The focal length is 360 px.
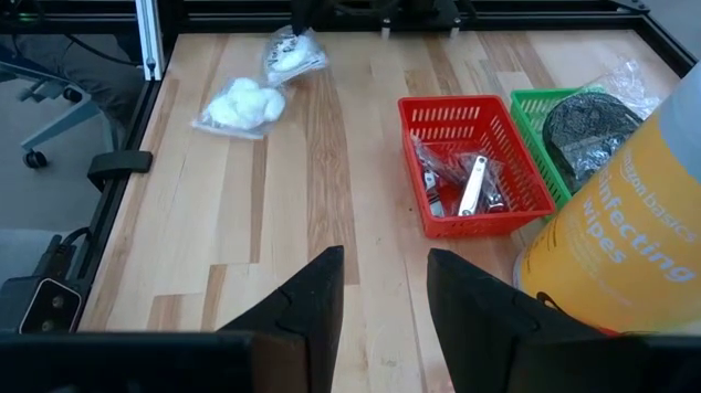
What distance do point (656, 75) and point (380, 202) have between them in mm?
471

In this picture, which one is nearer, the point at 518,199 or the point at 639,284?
the point at 639,284

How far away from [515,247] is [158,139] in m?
0.398

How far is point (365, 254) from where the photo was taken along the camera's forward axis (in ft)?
1.097

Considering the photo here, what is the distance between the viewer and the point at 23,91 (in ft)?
3.497

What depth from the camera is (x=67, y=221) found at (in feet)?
4.175

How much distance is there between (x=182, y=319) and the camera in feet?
0.966

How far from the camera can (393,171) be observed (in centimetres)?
39.2

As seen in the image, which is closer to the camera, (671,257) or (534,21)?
(671,257)

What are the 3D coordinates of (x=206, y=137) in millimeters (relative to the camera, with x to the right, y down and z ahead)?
(-165, -68, 410)

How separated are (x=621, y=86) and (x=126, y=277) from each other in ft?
1.581

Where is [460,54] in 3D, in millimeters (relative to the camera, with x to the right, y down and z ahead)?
(161, -208, 522)

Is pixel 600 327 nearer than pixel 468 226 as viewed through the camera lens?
Yes

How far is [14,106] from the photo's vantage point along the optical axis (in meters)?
1.571

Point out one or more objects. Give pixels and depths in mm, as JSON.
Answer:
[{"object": "yellow wipes cylinder", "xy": [628, 241], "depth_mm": 195}, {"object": "green tray", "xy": [526, 108], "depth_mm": 401}]

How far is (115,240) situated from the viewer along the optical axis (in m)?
0.333

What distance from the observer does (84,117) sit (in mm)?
1416

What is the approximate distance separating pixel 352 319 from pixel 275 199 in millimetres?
143
